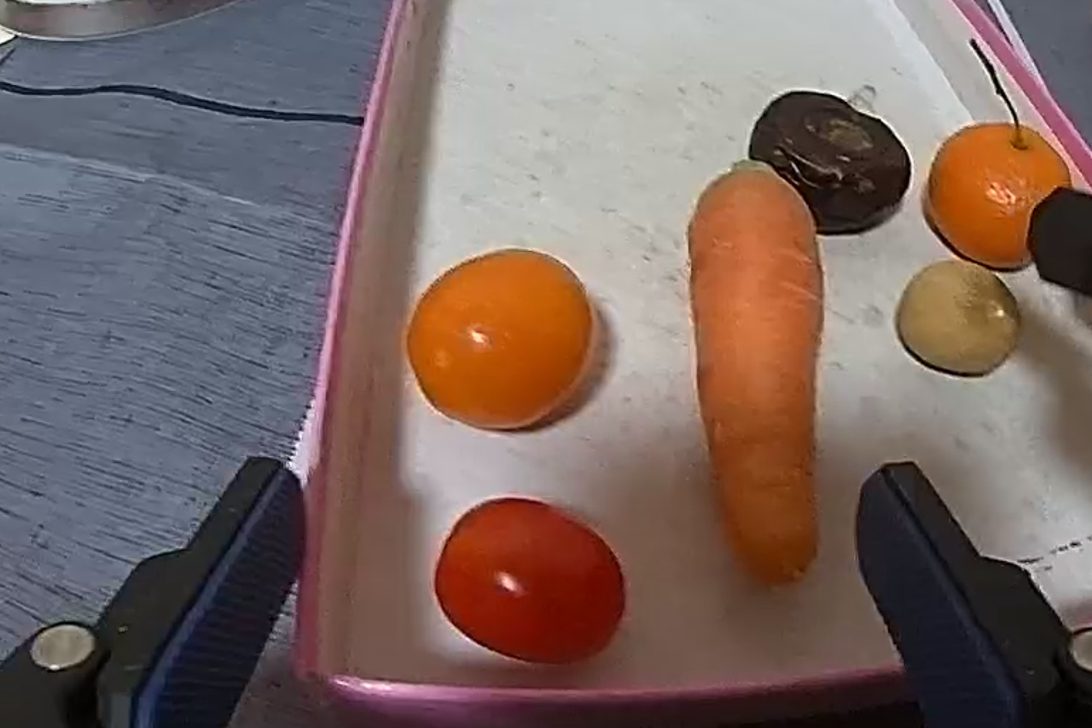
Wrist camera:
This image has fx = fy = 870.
Tell me the width of the carrot in the real world. Give it in metres.
0.023

Find the real distance, not the image one, between the carrot at [755, 264] and the pink-rimmed white tray at [589, 40]. Give it in metres.
0.131

Which is farther from the spot the photo was taken from, the pink-rimmed white tray or the carrot?
pink-rimmed white tray

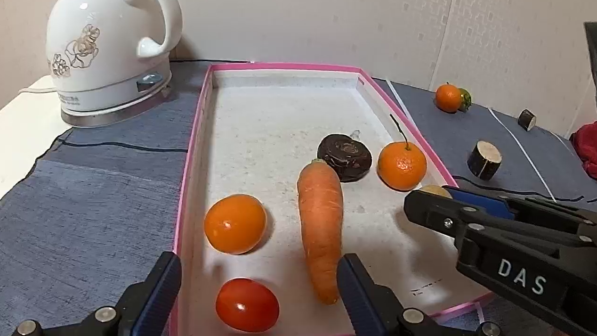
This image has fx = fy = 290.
Find the real distance, not the image one, between the carrot at [319, 188] and the white ceramic kettle at [110, 43]. Give it in metres.
0.230

Which is farther from the spot the photo was taken from, the white ceramic kettle or the carrot?
white ceramic kettle

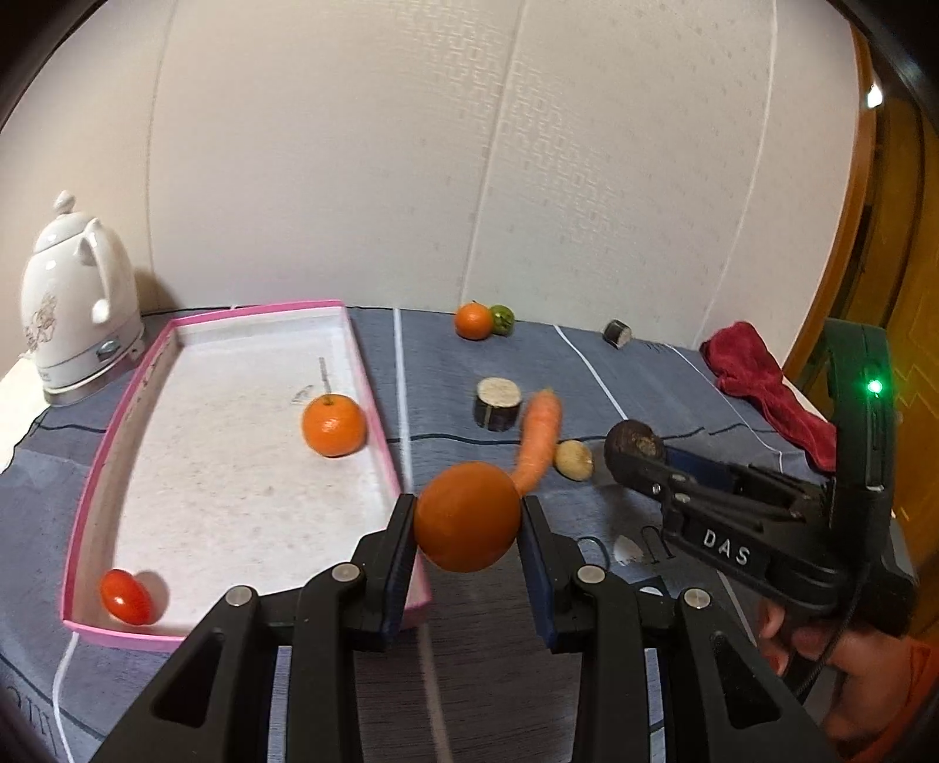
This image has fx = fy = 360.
Find the real distance, not the image one, between the pink tray at [206, 493] and the orange at [468, 515]. Give it in metres.
0.169

Which is farther from the spot the photo was taken from, the pink tray or the orange at [468, 515]?
pink tray

